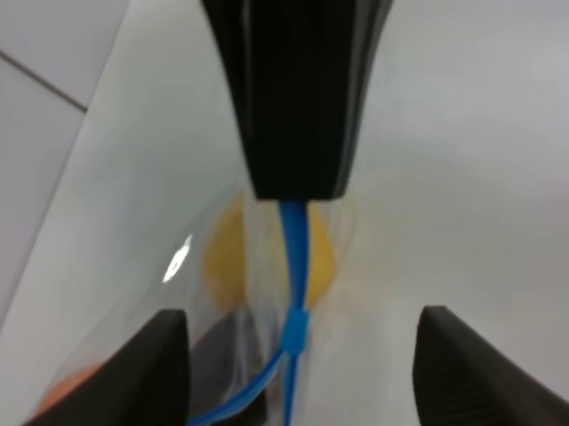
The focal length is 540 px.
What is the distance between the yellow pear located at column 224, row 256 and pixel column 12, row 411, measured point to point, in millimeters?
223
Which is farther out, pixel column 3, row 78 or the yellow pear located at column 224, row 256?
pixel column 3, row 78
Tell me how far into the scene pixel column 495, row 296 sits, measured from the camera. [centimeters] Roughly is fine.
27
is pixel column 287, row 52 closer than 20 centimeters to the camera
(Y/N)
Y.
